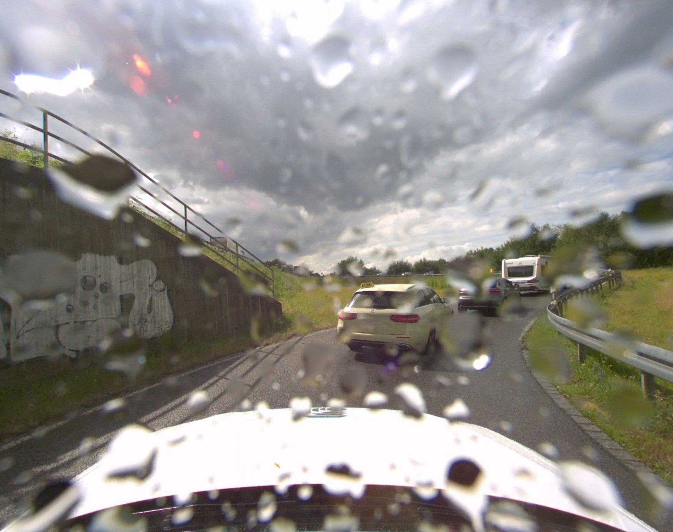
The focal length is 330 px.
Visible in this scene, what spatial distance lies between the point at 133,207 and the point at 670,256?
80800 millimetres

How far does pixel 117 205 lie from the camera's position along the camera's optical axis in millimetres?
7272

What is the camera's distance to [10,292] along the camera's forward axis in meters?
5.10

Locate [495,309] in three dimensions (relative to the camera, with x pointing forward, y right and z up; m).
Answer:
(13.76, 6.26, -1.75)

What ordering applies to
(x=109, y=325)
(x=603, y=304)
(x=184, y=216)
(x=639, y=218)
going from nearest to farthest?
(x=109, y=325) < (x=184, y=216) < (x=603, y=304) < (x=639, y=218)

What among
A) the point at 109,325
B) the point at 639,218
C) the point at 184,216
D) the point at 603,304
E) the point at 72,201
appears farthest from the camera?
the point at 639,218

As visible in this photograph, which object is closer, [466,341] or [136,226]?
[136,226]

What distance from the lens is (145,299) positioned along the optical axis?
7714 mm

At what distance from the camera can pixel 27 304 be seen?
5.33 metres

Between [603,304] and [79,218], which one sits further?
[603,304]

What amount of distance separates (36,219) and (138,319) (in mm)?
2831

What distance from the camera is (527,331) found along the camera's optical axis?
914 centimetres

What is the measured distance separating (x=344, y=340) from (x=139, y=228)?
5497mm

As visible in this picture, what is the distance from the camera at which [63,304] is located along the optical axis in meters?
5.90

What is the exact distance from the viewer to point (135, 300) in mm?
7395

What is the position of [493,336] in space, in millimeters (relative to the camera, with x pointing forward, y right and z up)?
(9074, 4100, -1867)

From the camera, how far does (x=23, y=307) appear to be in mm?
5294

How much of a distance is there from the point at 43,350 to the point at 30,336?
1.06ft

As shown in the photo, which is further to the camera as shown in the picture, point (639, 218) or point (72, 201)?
point (639, 218)

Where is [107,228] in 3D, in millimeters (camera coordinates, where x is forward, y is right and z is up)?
(6964, -4994, 793)

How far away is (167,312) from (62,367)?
2.69 metres

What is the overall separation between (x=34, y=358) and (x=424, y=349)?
6796 mm

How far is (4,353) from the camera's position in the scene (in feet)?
16.1
